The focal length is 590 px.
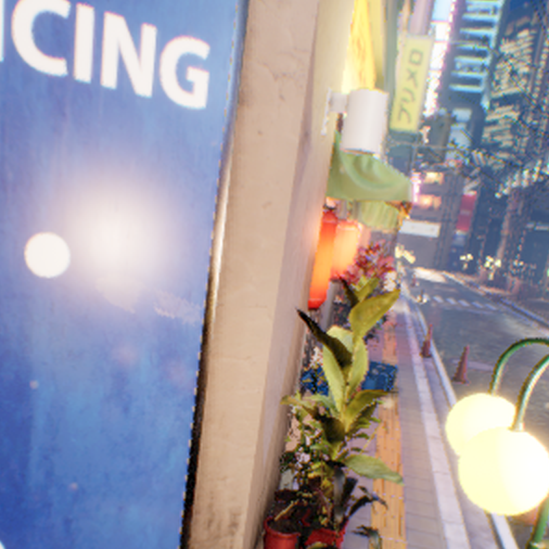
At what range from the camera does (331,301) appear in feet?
39.4

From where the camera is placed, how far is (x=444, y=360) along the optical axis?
16.0 meters

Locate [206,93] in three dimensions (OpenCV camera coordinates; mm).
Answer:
(-346, -862, 3203)

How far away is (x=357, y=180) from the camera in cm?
564

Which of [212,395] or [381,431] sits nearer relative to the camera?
[212,395]

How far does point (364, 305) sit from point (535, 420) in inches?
332

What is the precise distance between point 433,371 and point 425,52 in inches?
374

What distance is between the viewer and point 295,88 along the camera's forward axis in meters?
3.76

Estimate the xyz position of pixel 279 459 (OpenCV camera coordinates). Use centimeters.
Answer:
(4, 176, 537)

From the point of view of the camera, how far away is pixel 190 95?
3.15 meters

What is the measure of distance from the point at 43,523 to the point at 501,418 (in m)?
2.36

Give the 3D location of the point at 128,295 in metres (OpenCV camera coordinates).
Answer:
(-0.76, 0.13, 3.09)

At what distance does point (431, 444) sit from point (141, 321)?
6.23 meters

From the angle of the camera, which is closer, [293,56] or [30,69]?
[30,69]

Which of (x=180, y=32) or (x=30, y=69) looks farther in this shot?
(x=180, y=32)

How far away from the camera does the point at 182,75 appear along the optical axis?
3.12 metres

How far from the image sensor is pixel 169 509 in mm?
3377

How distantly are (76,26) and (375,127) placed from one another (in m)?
2.40

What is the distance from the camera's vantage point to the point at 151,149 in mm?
3070

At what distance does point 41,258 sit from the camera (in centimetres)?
282

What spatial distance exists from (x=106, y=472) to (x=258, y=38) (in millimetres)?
2537

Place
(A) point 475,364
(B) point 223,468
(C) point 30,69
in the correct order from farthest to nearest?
(A) point 475,364 → (B) point 223,468 → (C) point 30,69

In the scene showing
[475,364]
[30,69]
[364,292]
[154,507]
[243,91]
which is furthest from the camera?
[475,364]
